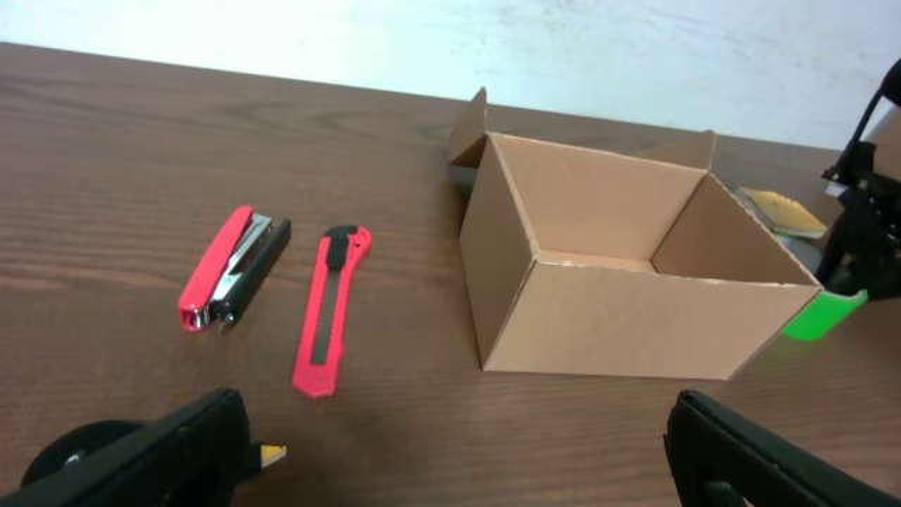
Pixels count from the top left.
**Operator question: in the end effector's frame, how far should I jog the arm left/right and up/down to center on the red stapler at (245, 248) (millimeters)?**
left by 137; down by 55

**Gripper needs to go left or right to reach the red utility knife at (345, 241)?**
left

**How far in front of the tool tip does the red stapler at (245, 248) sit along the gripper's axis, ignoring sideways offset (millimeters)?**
198

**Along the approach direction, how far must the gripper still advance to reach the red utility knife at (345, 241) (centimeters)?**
24.0

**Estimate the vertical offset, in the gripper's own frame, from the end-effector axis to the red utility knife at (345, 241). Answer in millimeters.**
down by 69

